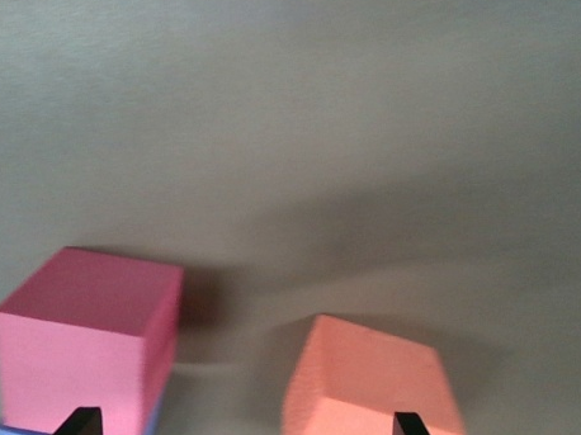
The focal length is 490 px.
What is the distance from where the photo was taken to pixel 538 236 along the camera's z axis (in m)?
0.224

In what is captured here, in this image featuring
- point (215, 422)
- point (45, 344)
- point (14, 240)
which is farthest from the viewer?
point (215, 422)

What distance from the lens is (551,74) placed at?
198mm

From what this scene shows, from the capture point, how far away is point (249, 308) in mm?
245

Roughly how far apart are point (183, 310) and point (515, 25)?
0.630 feet

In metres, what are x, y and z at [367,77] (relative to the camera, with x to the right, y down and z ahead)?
(0.031, -0.055, 0.201)

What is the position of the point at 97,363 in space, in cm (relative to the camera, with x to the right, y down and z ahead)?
(-7.7, 5.8, 18.9)

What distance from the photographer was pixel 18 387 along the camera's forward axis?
195 mm

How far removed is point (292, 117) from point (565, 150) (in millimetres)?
115

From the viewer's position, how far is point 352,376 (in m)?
0.207

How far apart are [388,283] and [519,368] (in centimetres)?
8.7

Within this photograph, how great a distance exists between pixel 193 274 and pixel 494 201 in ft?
0.469

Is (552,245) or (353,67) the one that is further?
(552,245)

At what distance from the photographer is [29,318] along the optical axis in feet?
0.600

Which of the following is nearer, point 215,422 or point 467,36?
point 467,36

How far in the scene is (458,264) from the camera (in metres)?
0.231

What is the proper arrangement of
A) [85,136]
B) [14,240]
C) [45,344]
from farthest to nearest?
[14,240] → [85,136] → [45,344]

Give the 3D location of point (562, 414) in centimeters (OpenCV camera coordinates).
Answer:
(14.8, 10.7, 26.3)

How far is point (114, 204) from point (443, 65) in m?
0.154

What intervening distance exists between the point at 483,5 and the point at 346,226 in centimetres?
10.2

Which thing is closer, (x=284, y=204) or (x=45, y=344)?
(x=45, y=344)

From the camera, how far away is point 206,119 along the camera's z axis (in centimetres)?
21.0

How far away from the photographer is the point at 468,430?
0.886 ft
